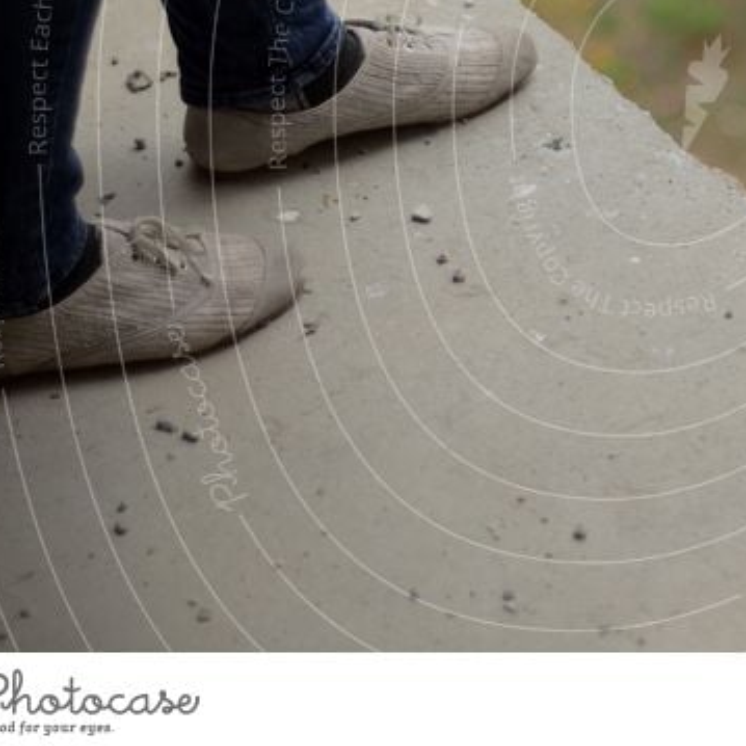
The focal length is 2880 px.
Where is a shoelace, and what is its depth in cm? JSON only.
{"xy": [165, 246], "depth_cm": 192.3}
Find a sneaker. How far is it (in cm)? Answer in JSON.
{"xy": [115, 308], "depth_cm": 188.8}
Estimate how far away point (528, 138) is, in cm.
208.6
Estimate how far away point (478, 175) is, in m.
2.052
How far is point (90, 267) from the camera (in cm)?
188.0
